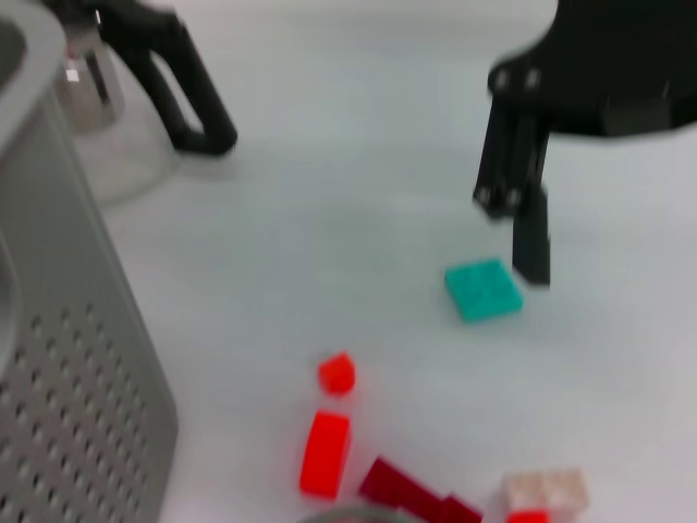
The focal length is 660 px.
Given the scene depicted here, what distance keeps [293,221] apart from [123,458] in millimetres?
198

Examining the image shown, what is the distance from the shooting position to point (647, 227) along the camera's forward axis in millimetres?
384

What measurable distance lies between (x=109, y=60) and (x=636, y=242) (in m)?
0.322

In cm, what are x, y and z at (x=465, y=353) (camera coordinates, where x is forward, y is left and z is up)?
(33.2, -6.2, -4.4)

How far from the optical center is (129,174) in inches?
17.05

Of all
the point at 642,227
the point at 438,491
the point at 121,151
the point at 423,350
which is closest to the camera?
the point at 438,491

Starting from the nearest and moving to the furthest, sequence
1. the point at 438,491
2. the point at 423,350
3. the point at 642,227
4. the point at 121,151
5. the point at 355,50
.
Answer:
the point at 438,491 < the point at 423,350 < the point at 642,227 < the point at 121,151 < the point at 355,50

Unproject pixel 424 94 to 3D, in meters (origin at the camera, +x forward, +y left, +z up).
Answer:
(0.485, -0.060, 0.125)

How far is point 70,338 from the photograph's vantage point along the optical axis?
19.6cm

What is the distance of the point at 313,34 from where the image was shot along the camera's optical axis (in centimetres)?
54.9

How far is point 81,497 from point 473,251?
0.245 meters

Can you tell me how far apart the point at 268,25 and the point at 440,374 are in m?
0.366

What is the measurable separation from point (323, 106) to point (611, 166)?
7.86 inches

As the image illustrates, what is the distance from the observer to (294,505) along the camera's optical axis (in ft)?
0.937

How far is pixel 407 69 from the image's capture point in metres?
0.508

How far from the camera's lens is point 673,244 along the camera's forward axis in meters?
0.374

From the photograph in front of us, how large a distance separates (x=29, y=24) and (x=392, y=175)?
0.891ft

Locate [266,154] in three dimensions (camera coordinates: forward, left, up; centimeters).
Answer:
(44.8, 5.1, 7.6)

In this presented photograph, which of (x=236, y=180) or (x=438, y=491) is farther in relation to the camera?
(x=236, y=180)

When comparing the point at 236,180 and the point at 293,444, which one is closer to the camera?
the point at 293,444

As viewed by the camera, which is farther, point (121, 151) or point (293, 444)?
point (121, 151)

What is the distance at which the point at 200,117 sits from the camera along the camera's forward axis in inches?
15.60

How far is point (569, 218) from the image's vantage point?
0.392 m
